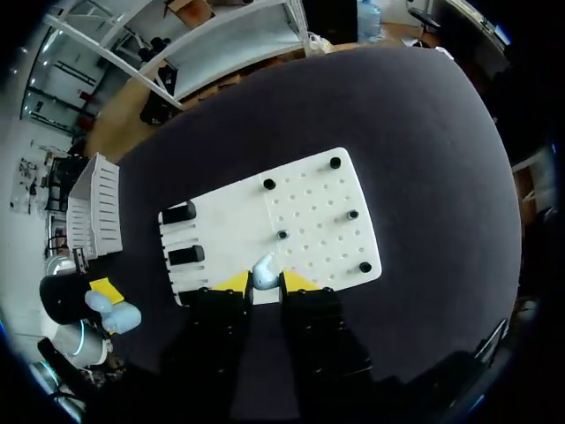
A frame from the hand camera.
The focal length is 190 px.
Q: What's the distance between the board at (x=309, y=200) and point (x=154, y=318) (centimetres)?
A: 36.5 cm or so.
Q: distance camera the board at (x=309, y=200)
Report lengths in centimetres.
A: It's about 20.9 cm away.
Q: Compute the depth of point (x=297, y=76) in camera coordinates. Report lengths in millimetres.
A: It's 238 mm away.
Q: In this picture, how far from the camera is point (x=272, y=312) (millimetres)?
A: Maybe 212 mm.
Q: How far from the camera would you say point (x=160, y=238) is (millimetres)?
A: Estimated at 277 mm.
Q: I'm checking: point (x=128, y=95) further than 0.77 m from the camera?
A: yes
